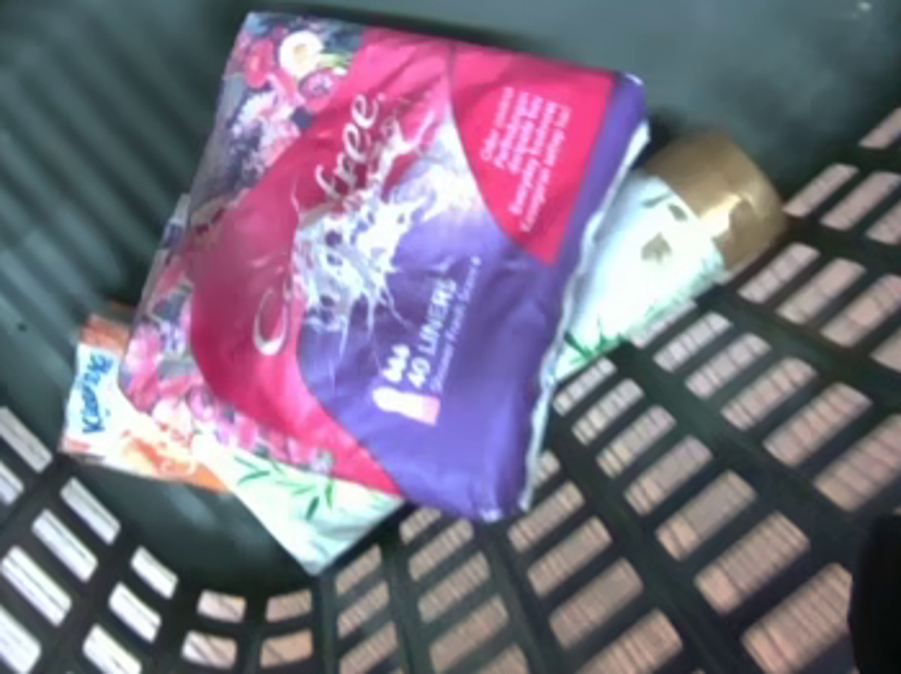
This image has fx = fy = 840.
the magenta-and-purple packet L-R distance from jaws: 0.004 m to the left
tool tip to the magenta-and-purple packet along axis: 0.134 m
